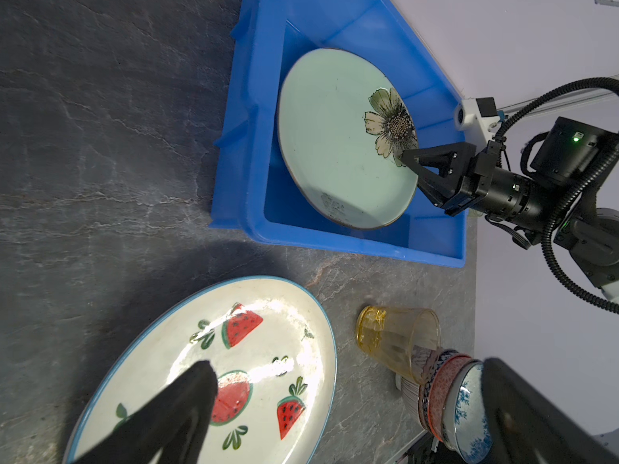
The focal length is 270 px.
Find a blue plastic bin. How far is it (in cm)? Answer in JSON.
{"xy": [244, 207], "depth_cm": 16.0}
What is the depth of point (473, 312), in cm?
73.4
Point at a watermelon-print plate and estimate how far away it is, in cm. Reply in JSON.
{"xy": [254, 324], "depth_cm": 24.0}
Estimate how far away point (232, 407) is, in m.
0.228
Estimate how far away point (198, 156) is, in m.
0.231
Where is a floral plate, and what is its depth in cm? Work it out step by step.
Location: (347, 133)
Edges: (347, 52), (347, 226)
Apparent size = 226 - 52 = 174 px
True size ≈ 18.8 cm
Distance = focal length · true size / apparent size = 270 · 18.8 / 174 = 29.2 cm
